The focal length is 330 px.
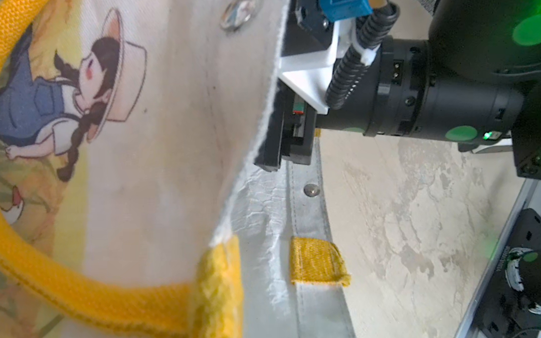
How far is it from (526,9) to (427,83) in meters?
0.050

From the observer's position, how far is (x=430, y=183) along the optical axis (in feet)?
1.567

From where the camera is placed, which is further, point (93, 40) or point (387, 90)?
point (387, 90)

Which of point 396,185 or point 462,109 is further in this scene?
point 396,185

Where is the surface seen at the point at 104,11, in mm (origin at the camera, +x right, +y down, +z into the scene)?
(-71, -63, 134)

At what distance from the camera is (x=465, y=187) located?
0.503 m

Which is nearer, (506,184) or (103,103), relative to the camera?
(103,103)

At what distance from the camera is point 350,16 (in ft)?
0.431

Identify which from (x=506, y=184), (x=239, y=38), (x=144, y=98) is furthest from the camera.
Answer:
(x=506, y=184)

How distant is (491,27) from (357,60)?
0.059 metres

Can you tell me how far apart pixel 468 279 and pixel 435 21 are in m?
0.365

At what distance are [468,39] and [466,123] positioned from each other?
1.91 inches

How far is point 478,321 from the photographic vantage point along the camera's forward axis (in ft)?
1.416

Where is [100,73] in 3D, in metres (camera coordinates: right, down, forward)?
(-0.073, -0.039, 0.134)

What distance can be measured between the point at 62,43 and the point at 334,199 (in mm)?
324

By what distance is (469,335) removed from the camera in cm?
42.3

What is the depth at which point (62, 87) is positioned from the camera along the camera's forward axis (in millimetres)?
139

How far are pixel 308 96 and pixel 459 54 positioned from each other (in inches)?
2.90

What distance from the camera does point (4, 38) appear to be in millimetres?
141

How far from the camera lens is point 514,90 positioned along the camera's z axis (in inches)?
7.54

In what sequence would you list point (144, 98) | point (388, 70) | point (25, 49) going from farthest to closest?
point (388, 70)
point (25, 49)
point (144, 98)

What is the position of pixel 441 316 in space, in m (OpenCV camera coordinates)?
(0.189, 0.157, 0.415)

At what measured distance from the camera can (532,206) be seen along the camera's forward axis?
1.784ft
